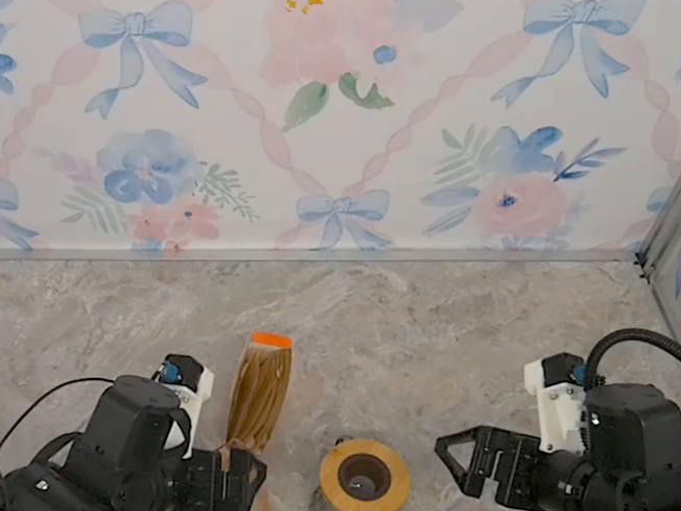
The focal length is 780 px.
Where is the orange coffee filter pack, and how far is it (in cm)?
(257, 409), 98.2 cm
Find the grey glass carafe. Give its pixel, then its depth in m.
(365, 477), 0.896 m
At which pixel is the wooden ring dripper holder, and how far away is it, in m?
(383, 506), 0.847 m
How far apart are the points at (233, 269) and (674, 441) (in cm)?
75.5
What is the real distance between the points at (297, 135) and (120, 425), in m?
0.66
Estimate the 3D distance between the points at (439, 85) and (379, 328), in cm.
35.2
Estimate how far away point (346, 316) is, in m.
1.18
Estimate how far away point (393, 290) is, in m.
1.22
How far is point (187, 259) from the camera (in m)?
1.27
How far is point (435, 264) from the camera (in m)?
1.25
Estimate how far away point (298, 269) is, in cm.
124.2
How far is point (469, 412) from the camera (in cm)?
106.4
